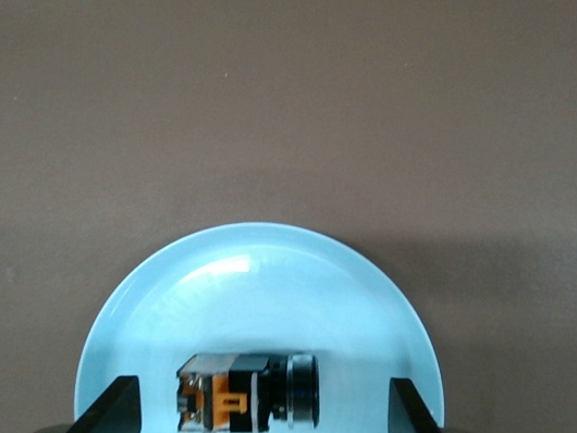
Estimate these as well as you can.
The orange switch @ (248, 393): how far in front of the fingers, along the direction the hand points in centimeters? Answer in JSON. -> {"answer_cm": 2.7}
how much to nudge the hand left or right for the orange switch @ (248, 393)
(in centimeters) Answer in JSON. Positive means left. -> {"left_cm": 0.9}
